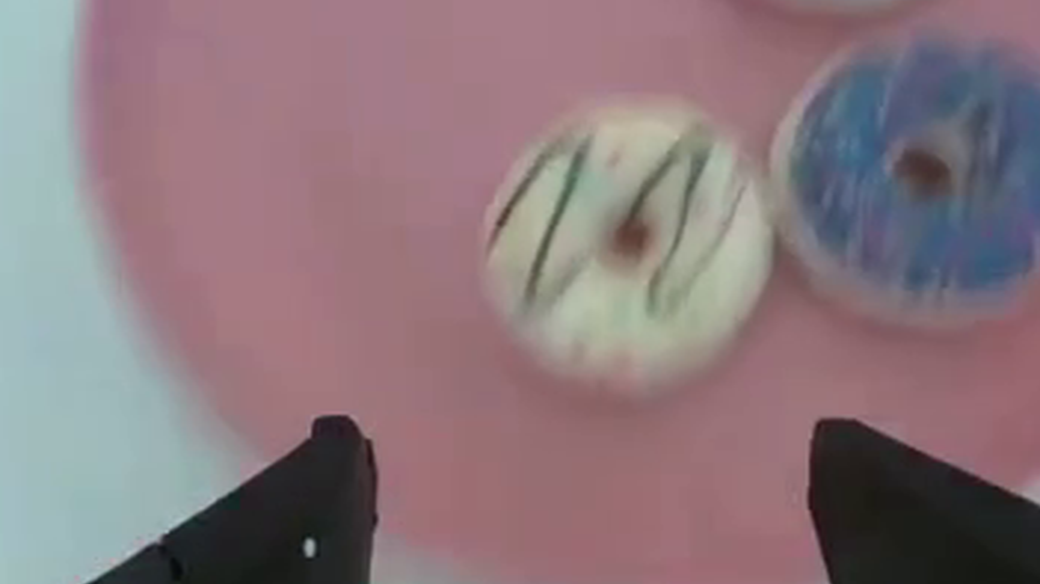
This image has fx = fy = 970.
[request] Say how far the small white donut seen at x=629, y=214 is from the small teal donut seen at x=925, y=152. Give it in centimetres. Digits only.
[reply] 4.7
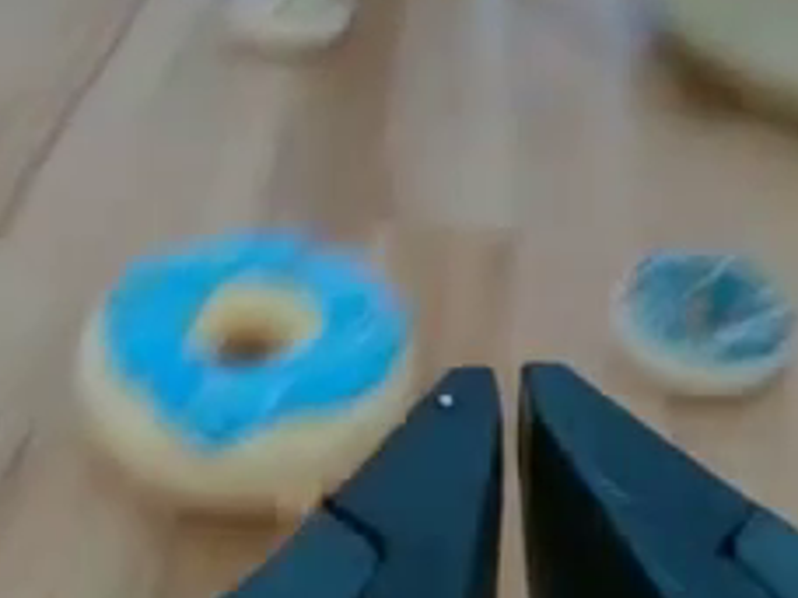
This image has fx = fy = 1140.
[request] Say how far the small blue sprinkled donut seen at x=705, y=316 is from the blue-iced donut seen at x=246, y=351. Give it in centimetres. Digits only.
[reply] 12.5
